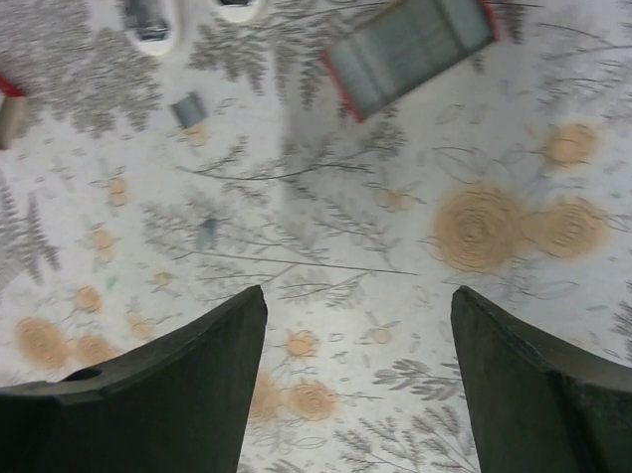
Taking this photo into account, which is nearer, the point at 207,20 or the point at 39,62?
the point at 207,20

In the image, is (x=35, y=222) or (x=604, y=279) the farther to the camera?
(x=35, y=222)

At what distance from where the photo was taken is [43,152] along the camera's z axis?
25.9cm

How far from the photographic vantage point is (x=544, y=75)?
0.177 m

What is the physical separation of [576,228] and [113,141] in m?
0.242

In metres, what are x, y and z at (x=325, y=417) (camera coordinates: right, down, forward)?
(0.006, 0.110, 0.260)

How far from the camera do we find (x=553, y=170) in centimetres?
18.6

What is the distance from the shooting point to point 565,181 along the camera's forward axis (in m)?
0.186

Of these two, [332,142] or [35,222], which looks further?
[35,222]

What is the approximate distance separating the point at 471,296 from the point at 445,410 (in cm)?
14.0

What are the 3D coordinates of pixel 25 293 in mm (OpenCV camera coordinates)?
(-186, 37, 295)

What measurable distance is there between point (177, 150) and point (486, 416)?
197 millimetres

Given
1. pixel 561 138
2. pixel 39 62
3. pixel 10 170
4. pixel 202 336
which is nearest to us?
pixel 202 336

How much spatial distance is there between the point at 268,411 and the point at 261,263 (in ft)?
0.324

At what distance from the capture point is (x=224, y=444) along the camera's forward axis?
0.106 metres

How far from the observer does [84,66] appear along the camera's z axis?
23.7 centimetres

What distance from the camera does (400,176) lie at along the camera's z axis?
207 millimetres

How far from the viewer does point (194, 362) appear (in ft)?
0.292

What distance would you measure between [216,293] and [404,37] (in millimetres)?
169

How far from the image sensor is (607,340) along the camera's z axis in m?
0.201

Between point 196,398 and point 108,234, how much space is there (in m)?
0.202

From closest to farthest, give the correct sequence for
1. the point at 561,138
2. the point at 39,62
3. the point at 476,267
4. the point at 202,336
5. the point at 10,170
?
the point at 202,336, the point at 561,138, the point at 476,267, the point at 39,62, the point at 10,170

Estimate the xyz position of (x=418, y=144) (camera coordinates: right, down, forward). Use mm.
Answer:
(49, -44, 200)
